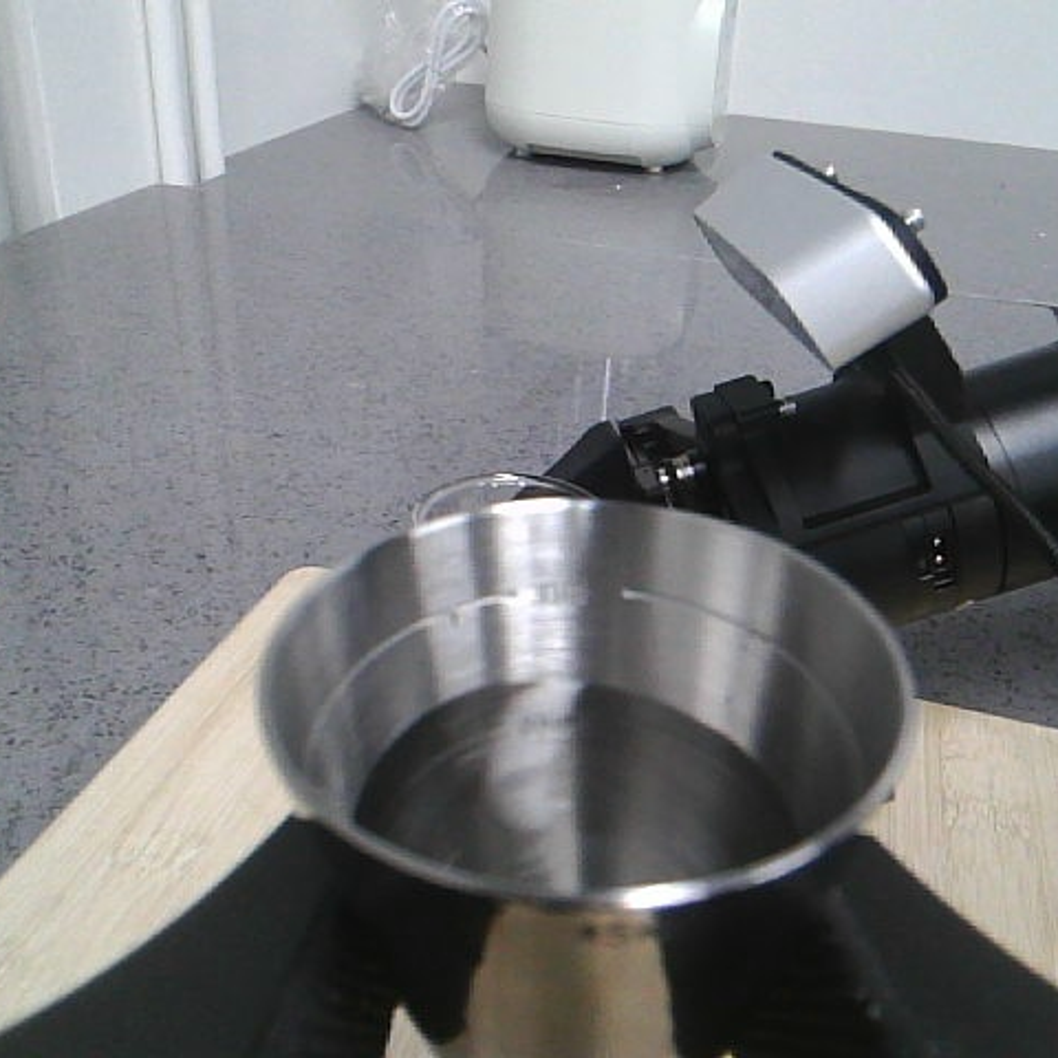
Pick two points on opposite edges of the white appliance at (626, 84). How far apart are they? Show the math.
Actual size: about 20.5 cm
Endpoints: (488, 84), (726, 84)
Size in pixels = 726 - 488 = 238 px
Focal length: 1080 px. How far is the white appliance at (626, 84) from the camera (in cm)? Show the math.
Distance from the camera = focal length * actual size / size in pixels = 1080 * 20.5 / 238 = 93.0 cm
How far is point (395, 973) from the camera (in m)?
0.088
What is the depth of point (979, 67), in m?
1.172
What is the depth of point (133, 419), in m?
0.464
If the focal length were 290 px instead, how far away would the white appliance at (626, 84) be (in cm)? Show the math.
Distance from the camera = focal length * actual size / size in pixels = 290 * 20.5 / 238 = 25.0 cm
